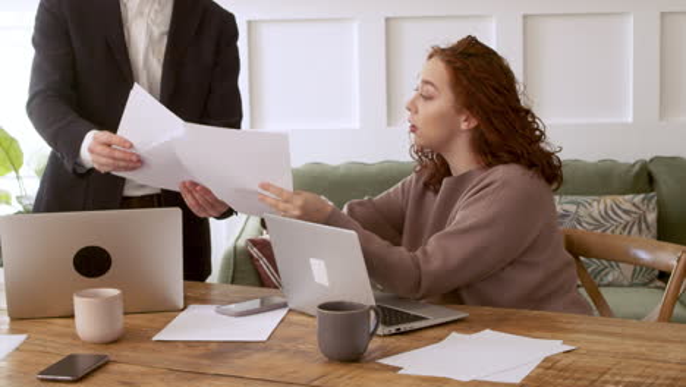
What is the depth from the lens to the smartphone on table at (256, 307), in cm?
297.3
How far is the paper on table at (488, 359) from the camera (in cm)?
262.5
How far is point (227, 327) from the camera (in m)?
2.860
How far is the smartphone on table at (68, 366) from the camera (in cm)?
261.3
